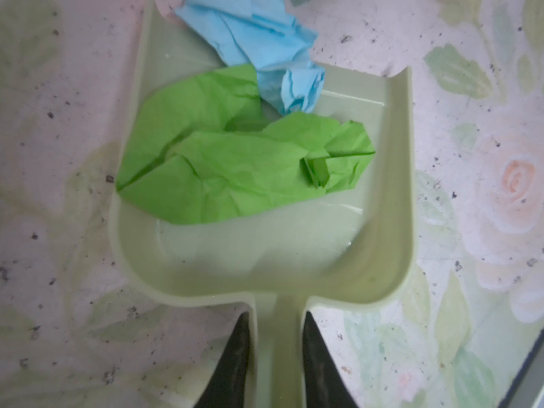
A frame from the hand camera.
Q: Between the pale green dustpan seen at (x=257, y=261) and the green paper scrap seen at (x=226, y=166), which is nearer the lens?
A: The green paper scrap.
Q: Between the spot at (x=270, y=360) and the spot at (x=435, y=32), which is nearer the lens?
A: The spot at (x=270, y=360).
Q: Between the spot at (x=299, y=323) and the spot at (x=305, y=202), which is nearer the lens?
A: The spot at (x=299, y=323).
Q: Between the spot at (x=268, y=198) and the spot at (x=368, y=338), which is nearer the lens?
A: The spot at (x=268, y=198).
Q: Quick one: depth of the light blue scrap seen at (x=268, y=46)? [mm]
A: About 97 millimeters.
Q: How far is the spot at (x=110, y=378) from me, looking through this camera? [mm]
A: About 103 millimeters.
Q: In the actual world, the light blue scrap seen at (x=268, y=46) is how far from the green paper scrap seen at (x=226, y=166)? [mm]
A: About 53 millimeters.
